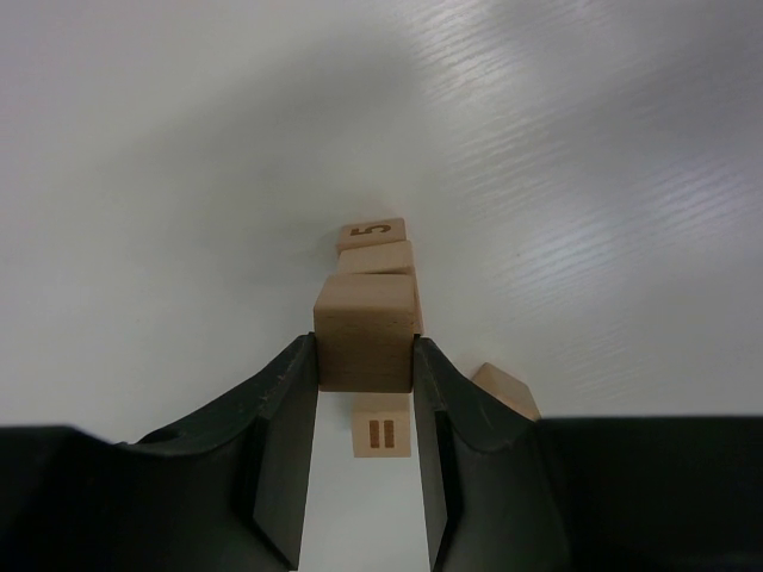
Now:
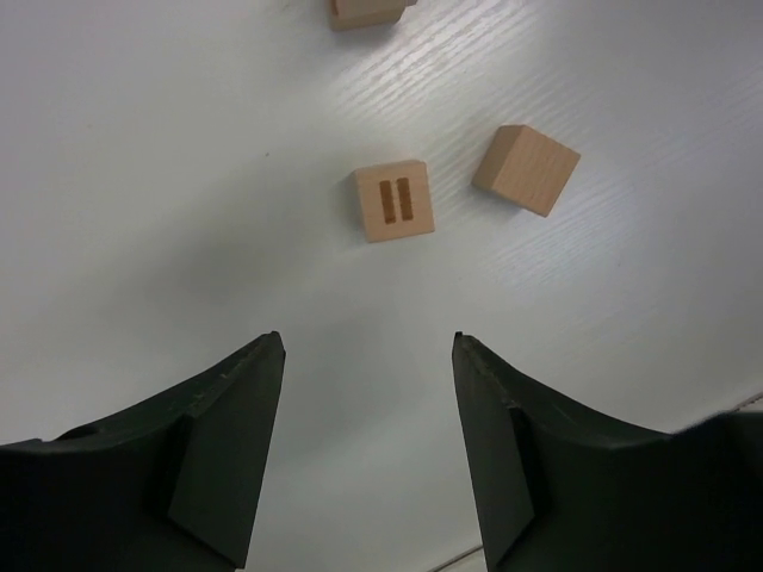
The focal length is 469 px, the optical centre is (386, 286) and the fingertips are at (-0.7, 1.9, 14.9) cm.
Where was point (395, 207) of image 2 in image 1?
[380, 438]
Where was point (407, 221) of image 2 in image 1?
[388, 448]
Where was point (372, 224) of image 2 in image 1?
[360, 446]
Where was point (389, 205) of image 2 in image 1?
[375, 436]
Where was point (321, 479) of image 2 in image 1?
out of view
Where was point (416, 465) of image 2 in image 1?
out of view
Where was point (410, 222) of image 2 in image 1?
[391, 449]
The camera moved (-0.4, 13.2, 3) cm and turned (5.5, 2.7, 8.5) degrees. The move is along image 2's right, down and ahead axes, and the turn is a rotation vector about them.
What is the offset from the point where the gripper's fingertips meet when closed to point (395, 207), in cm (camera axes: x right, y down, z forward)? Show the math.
In image 1: (380, 438)
Lens distortion: small
Without the rotation = (380, 438) rotated by (-5.5, -2.7, -8.5) degrees = (384, 490)
Shift in y = 490 - 207 = 283 px
Pixels from centre = 490 - 286 = 204 px
Depth = (focal length * move down - pixels from centre * move ahead) / shift = (469 * 13.2 - 204 * 3) / 283 = (6190.8 - 612) / 283 = 5578.8 / 283 = 19.7 cm
Right of the camera = (x - centre x) * depth / focal length = (395 - 386) * 19.7 / 469 = 0.4 cm
Down from the camera = (y - centre y) * depth / focal length = (207 - 286) * 19.7 / 469 = -3.3 cm
Offset = (right, down, depth) - fingertips = (0.4, -3.3, 19.7) - (-0.7, 1.9, 14.9) = (1.1, -5.2, 4.8) cm
Between the fingers? no
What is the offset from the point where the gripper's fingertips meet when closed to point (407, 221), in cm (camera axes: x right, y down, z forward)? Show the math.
In image 1: (388, 448)
Lens distortion: small
Without the rotation = (388, 448) rotated by (-5.5, -2.7, -8.5) degrees = (394, 500)
Shift in y = 500 - 221 = 279 px
Pixels from centre = 500 - 286 = 214 px
Depth = (focal length * move down - pixels from centre * move ahead) / shift = (469 * 13.2 - 214 * 3) / 279 = (6190.8 - 642) / 279 = 5548.8 / 279 = 19.9 cm
Right of the camera = (x - centre x) * depth / focal length = (407 - 386) * 19.9 / 469 = 0.9 cm
Down from the camera = (y - centre y) * depth / focal length = (221 - 286) * 19.9 / 469 = -2.8 cm
Offset = (right, down, depth) - fingertips = (0.9, -2.8, 19.9) - (-0.7, 1.9, 14.9) = (1.6, -4.7, 5.0) cm
Between the fingers? no
